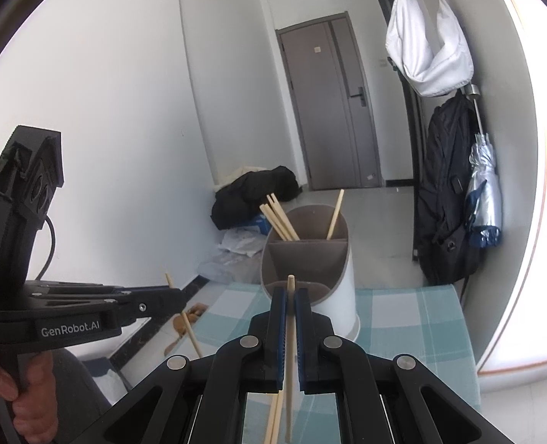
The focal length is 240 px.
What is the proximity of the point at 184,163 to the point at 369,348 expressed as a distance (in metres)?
1.253

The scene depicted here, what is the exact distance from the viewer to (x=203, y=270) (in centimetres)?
128.0

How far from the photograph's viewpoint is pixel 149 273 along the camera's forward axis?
101.4 centimetres

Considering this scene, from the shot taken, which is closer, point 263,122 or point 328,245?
point 328,245

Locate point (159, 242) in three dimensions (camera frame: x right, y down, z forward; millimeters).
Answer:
(-572, 96, 1082)

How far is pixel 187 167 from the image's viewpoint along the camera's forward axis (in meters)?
1.246

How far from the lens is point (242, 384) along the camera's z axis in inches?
2.38

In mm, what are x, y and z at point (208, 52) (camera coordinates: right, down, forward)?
(-490, -1211, 1324)

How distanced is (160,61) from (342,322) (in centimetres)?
146.9

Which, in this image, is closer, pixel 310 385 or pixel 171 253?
pixel 310 385

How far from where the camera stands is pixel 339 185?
2596mm

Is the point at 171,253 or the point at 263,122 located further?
the point at 263,122

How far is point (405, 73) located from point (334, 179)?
7.409 ft

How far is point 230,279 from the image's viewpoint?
119.6 centimetres

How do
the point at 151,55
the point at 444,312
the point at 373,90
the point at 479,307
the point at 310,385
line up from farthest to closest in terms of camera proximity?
the point at 373,90 → the point at 151,55 → the point at 479,307 → the point at 444,312 → the point at 310,385

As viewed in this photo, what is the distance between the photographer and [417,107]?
0.782m

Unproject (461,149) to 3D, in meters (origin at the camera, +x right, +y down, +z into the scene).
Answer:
(0.377, -0.156, 0.352)

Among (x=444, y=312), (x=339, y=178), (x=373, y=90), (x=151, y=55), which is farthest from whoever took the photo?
(x=339, y=178)

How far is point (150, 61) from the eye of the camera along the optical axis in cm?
93.8

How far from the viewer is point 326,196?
2.394 m

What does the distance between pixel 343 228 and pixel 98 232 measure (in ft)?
3.215

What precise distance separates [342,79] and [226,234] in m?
1.957

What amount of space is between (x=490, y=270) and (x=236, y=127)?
5.650 feet
